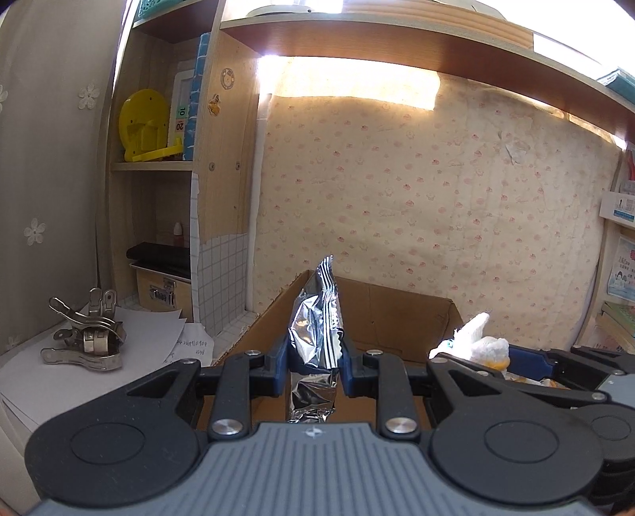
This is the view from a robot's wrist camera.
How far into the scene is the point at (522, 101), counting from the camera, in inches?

11.3

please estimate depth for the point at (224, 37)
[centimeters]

28.0

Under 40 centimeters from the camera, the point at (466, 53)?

yes

